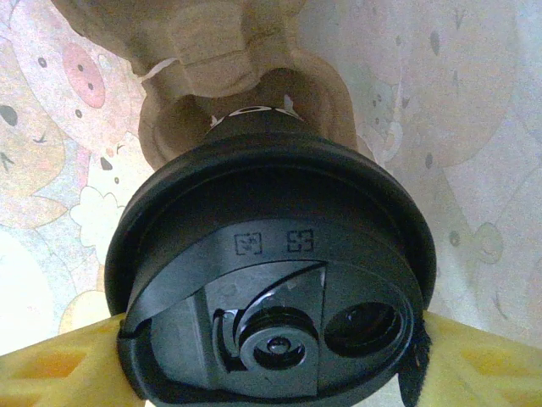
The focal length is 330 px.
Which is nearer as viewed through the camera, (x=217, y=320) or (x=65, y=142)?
(x=217, y=320)

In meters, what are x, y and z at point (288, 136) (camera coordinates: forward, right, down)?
(0.080, 0.005, -0.016)

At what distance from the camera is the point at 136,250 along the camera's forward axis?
86 millimetres

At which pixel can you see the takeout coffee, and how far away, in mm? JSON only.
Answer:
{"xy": [271, 280], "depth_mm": 71}

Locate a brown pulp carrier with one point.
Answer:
(229, 76)

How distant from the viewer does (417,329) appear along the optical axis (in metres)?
0.081

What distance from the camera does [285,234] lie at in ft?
0.218

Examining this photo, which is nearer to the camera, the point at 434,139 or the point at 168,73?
the point at 168,73

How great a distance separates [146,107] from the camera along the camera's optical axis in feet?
0.464

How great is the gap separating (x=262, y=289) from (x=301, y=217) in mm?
18

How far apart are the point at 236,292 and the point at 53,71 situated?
17.9cm

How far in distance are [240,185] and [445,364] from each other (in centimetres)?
5.6

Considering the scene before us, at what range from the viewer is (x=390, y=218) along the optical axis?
86mm

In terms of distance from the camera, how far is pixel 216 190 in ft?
0.251

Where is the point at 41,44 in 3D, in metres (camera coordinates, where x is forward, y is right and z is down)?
(0.170, -0.117, -0.083)

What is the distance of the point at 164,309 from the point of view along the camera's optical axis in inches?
2.85

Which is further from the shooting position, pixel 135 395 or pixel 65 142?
pixel 65 142

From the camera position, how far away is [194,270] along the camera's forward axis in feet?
0.226

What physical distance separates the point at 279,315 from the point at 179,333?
0.078 feet
